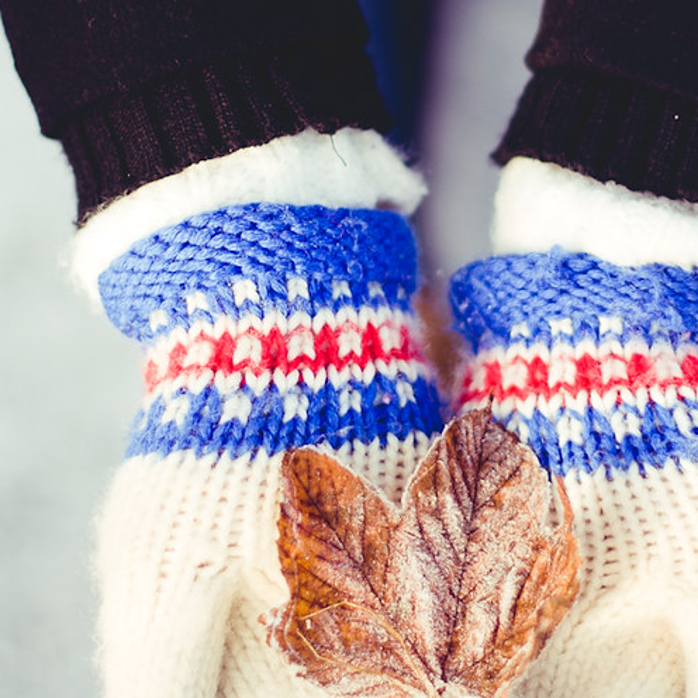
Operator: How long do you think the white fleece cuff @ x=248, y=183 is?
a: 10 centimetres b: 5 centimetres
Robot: a: 10 centimetres
